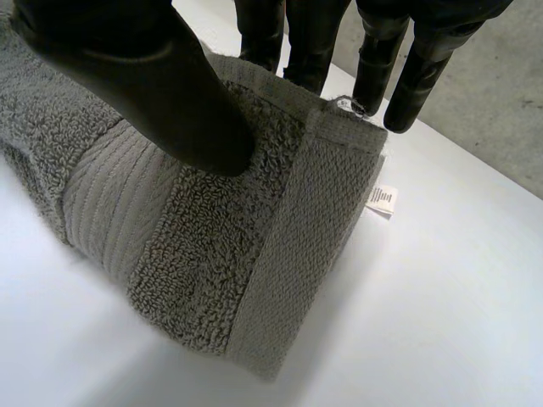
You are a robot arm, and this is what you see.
Q1. Can you tell me whether the surface at (255,390) or the surface at (528,53) is closer to the camera?
A1. surface at (255,390)

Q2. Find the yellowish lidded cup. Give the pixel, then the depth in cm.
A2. no yellowish lidded cup in view

